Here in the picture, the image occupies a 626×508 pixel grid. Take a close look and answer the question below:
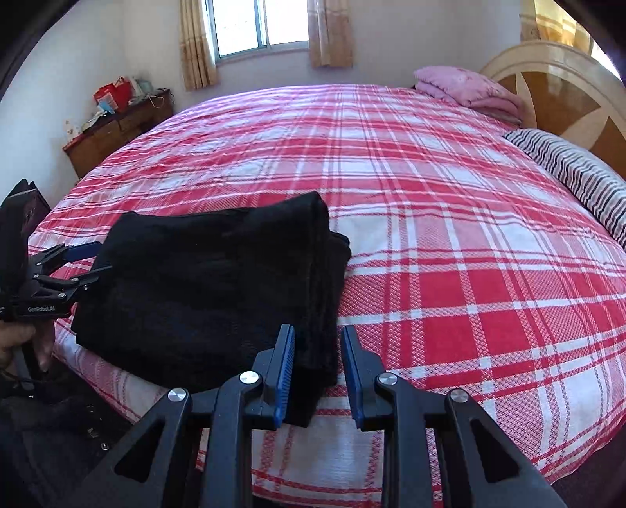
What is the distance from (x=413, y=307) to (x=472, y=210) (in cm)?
14.7

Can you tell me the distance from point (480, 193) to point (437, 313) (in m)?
0.221

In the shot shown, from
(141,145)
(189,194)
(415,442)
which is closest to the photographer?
(415,442)

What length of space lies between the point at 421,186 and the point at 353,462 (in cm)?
28.6

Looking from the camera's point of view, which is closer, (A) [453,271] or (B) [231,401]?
(B) [231,401]

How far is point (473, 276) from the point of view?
0.496 ft

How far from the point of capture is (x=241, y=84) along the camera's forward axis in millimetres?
1758

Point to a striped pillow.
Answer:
(575, 176)

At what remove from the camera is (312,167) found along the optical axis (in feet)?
1.079

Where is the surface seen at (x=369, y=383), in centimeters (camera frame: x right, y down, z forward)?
(1.9, 4.0, 7.6)

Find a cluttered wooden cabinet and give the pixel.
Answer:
(117,129)

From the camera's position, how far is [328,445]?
9.8 centimetres

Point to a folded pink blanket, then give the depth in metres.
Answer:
(466, 90), 0.660 metres

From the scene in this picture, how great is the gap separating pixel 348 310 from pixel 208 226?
127 mm

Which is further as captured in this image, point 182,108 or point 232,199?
point 182,108

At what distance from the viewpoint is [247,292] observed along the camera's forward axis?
14.8cm

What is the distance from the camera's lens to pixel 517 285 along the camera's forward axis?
13.6 centimetres

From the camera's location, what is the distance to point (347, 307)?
155 millimetres

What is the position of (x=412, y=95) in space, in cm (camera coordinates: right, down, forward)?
(44.6, -80.4, 83.3)

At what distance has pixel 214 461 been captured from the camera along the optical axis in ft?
0.132
